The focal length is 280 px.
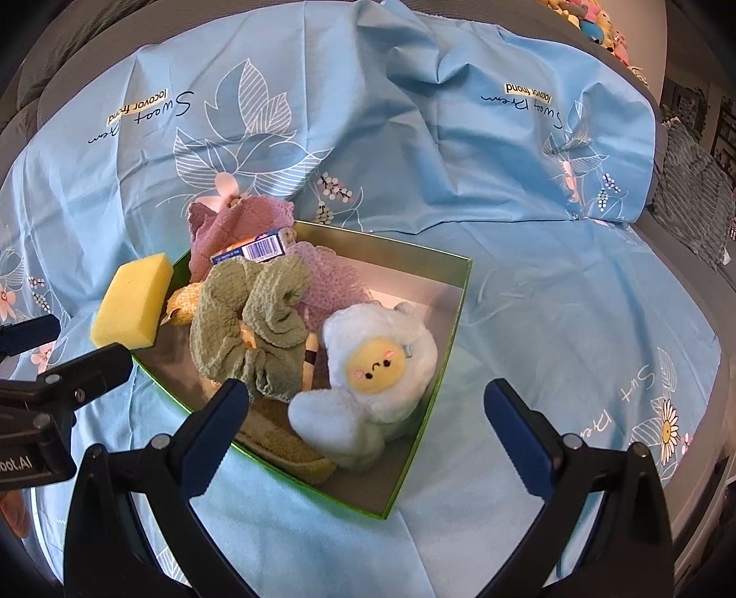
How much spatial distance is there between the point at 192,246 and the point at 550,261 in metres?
0.437

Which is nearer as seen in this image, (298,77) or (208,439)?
(208,439)

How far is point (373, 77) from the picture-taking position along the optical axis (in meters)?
0.255

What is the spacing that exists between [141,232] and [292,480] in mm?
320

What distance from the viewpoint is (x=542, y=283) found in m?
0.301

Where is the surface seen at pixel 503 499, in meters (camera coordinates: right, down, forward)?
(0.103, 0.153, 0.159)

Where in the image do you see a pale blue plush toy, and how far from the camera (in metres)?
[372, 373], 0.126 metres

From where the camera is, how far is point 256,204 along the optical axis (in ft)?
0.821

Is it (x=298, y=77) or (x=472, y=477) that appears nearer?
(x=472, y=477)

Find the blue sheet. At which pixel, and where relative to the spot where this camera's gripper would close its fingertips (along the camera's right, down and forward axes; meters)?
(552, 275), offset (0.236, -0.068, 0.181)

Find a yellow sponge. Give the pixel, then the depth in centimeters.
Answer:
(131, 301), 16.4 centimeters

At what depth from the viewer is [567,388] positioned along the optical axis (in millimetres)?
213

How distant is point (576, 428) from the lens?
0.187 metres

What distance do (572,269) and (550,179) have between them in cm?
15.4

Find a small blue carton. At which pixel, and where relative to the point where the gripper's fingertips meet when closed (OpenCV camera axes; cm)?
[258, 248], offset (-9.7, -8.1, 10.0)

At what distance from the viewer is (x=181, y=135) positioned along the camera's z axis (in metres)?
0.222

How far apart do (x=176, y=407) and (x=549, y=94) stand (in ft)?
2.025

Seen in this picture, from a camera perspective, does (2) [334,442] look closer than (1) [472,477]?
Yes

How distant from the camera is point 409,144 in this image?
1.070ft

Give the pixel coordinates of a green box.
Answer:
[453,294]

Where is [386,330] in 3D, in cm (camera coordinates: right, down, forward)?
(0.9, 1.5, 14.2)

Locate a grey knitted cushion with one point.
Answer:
(690,193)

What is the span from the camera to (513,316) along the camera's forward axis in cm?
27.5
